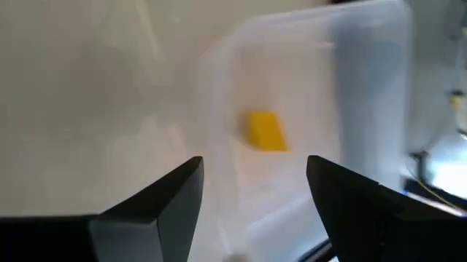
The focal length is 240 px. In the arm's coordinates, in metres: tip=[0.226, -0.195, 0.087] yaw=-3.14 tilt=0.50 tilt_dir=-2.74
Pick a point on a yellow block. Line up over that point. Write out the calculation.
Yellow block: pixel (265, 135)
Going straight down, the gripper lands at: (191, 135)
Gap right in the picture ~ 0.072 m
Gap up in the picture ~ -0.005 m
Picture right, in the arm's axes = (cos(yaw), sin(yaw)) = (cos(-3.14), sin(-3.14)) = (-1.000, -0.002)
Picture up, in the arm's axes = (-sin(yaw), cos(yaw)) = (0.002, -1.000)
Move = gap right * picture right + gap up * picture up = 0.072 * (-1.000, -0.002) + (-0.005) * (0.002, -1.000) = (-0.072, 0.005) m
Goal = tip + move = (0.226, -0.195) + (-0.072, 0.005) = (0.154, -0.190) m
Distance to move = sqrt((-0.072)**2 + 0.005**2) = 0.072 m
Lined up before the move (within 0.02 m)? 0.072 >= 0.02, so no
